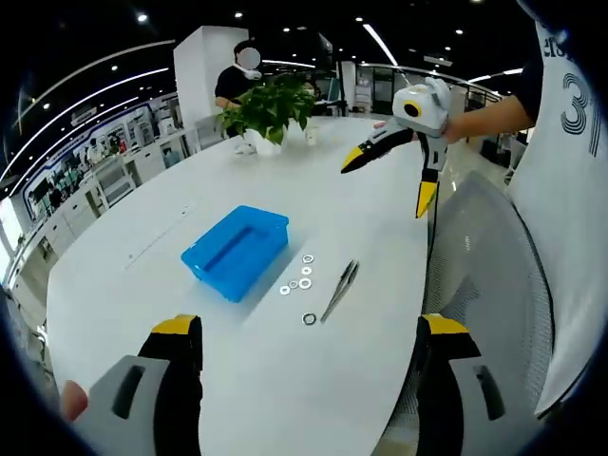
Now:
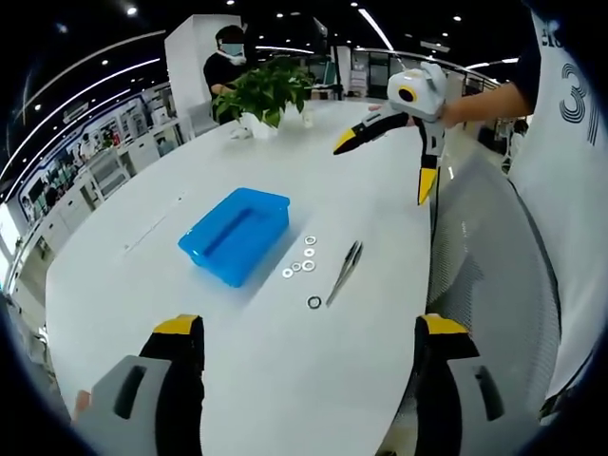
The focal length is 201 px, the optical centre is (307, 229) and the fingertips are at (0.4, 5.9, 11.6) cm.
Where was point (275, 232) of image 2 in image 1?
[274, 250]
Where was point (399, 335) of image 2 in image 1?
[391, 352]
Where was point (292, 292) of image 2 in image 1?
[288, 308]
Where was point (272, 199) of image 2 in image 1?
[271, 218]
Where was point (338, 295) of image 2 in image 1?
[332, 312]
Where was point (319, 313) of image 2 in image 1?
[314, 329]
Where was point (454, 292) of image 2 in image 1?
[448, 310]
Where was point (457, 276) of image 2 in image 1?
[452, 297]
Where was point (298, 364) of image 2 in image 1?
[292, 377]
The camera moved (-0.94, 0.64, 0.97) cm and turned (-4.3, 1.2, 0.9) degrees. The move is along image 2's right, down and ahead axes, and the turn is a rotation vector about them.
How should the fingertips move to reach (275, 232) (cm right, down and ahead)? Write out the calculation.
Same point in image 1: (274, 250)
Lens distortion: small
With the camera's turn undone = (274, 250) rotated by (4.3, -1.2, -0.9) degrees = (270, 235)
Parallax in x = 270 - 275 = -5 px, too small to triangulate
Depth by eye ≈ 32.1 cm
Right of the camera = (x - centre x) * depth / focal length = (275 - 307) * 32.1 / 201 = -5.1 cm
Down from the camera = (y - centre y) * depth / focal length = (232 - 229) * 32.1 / 201 = 0.5 cm
From the fingertips = (right, down, depth) - fingertips = (-5.1, 0.5, 32.1) - (0.4, 5.9, 11.6) = (-5.5, -5.4, 20.5) cm
Is that point where the fingertips would close? no
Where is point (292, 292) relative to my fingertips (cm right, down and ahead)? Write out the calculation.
Same point in image 1: (288, 308)
Lens distortion: small
With the camera's turn undone = (288, 308) rotated by (4.3, -1.2, -0.9) degrees = (285, 292)
Parallax in x = 285 - 292 = -7 px, too small to triangulate
Depth by eye ≈ 26.3 cm
Right of the camera ≈ -2.1 cm
Down from the camera ≈ 8.6 cm
From the fingertips = (right, down, depth) - fingertips = (-2.1, 8.6, 26.3) - (0.4, 5.9, 11.6) = (-2.5, 2.7, 14.7) cm
Is that point where the fingertips would close? no
